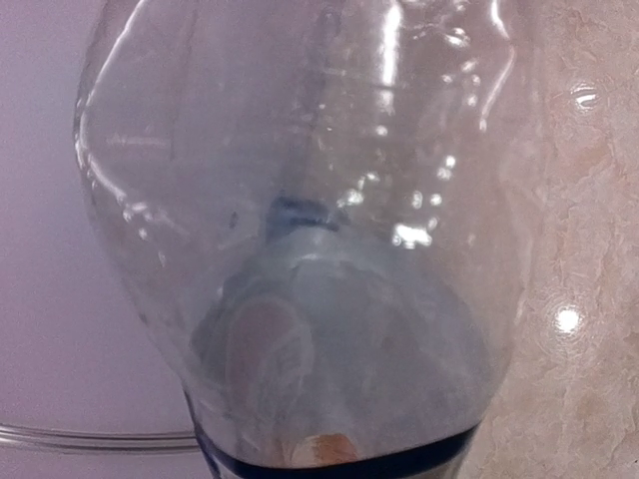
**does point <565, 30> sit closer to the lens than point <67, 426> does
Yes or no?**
Yes

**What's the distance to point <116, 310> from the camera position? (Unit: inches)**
20.2

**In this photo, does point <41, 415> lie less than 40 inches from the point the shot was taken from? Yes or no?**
Yes

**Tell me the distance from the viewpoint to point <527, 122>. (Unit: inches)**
12.2

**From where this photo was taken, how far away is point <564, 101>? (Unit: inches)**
11.2

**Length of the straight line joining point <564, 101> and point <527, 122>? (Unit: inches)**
2.0

